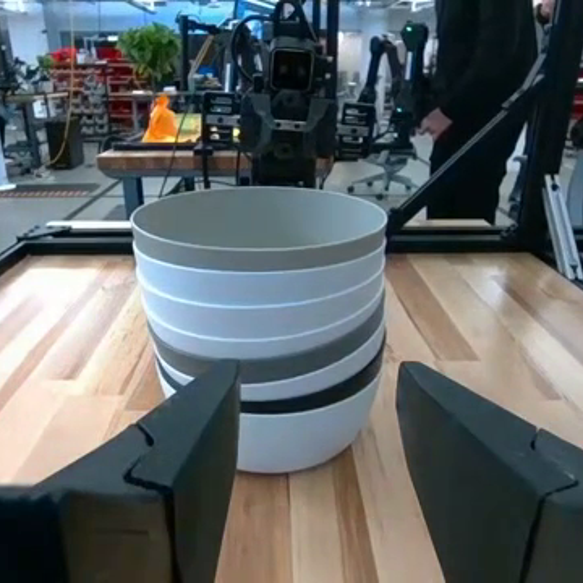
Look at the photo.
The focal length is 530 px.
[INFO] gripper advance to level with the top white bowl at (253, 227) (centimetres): 29.0
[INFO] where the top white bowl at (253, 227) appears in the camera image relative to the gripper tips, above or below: above
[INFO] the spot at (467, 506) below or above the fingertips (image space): below
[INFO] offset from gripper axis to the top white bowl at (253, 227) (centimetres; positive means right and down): -3.1, 3.1
